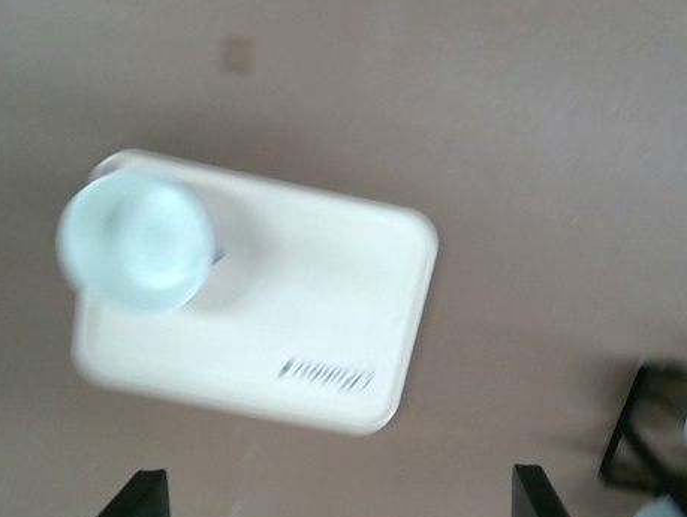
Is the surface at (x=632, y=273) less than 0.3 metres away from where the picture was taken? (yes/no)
No

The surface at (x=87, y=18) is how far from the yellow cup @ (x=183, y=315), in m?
Yellow cup not visible

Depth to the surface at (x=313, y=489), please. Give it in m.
0.594 metres

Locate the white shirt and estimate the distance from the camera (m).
Not found

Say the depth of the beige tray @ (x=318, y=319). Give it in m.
0.547 metres

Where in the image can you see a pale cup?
(x=136, y=245)

